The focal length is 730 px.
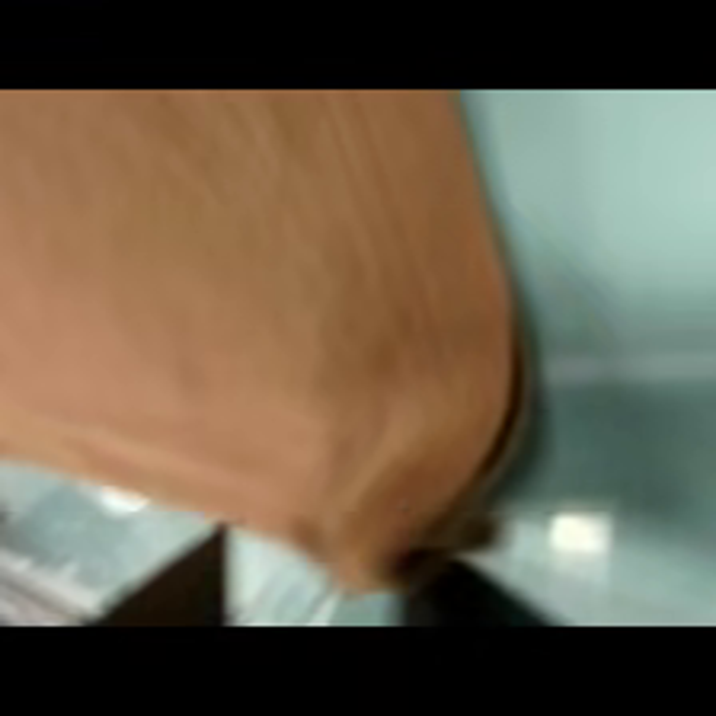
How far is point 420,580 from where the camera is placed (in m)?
0.16

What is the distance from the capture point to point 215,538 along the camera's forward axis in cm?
17.7

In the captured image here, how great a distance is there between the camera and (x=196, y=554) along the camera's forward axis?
166mm

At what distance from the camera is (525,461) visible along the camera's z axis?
14.2cm

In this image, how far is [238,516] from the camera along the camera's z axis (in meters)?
0.24

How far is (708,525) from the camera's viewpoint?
0.439 feet

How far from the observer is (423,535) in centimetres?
17.1
